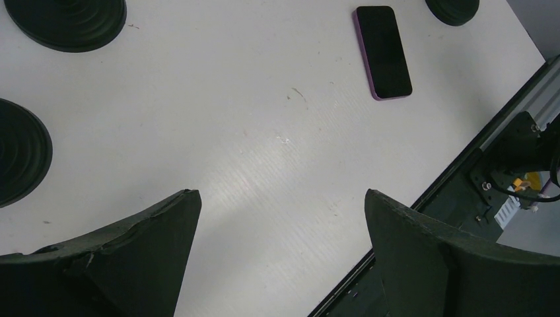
[request] If arms enter from the left and right edges of the photo and the nearer arm always does the grasp, should the left arm take the phone?
[reply] no
[request] Which answer, left or right, is the mistaken side of the gripper where the phone sits in the camera view?
[reply] left
[request] Pulling the round-based black stand at 72,26 toward the side edge of the photo it's closest to: right or left?
[reply] left
